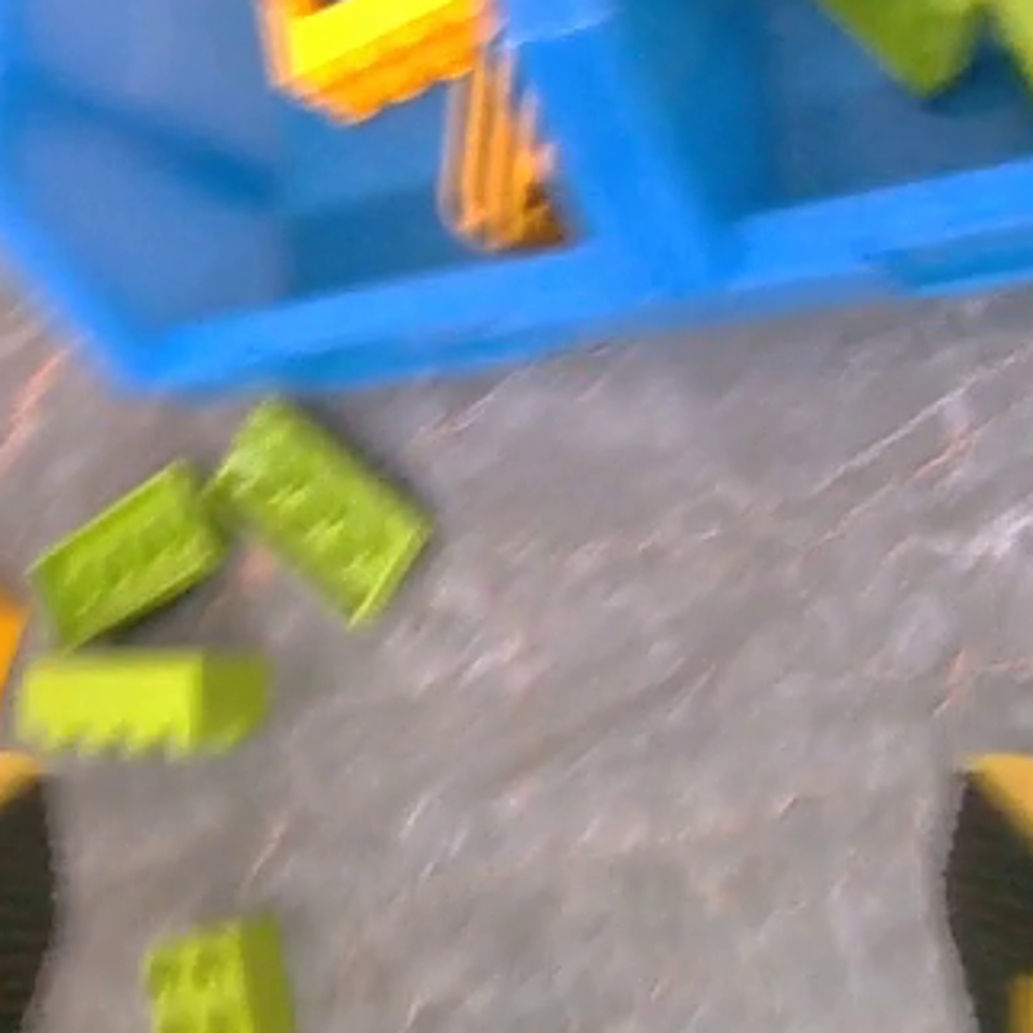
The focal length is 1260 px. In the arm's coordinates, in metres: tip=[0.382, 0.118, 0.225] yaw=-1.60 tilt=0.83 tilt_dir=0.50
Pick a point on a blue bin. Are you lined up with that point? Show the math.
Blue bin: pixel (425, 328)
Spot straight below the gripper: (961, 698)
Offset right in the picture: about -0.101 m
Offset up in the picture: about 0.082 m
Picture right, in the arm's axes = (cos(yaw), sin(yaw)) = (cos(-1.60), sin(-1.60)) = (-0.029, -1.000)
Picture up, in the arm's axes = (-sin(yaw), cos(yaw)) = (1.000, -0.029)
Move = offset right * picture right + offset up * picture up = -0.101 * (-0.029, -1.000) + 0.082 * (1.000, -0.029) = (0.085, 0.099) m
Goal = tip + move = (0.382, 0.118) + (0.085, 0.099) = (0.467, 0.217) m
Distance to move = sqrt(0.085^2 + 0.099^2) = 0.130 m
Lined up (within 0.02 m)? 0.130 >= 0.02, so no
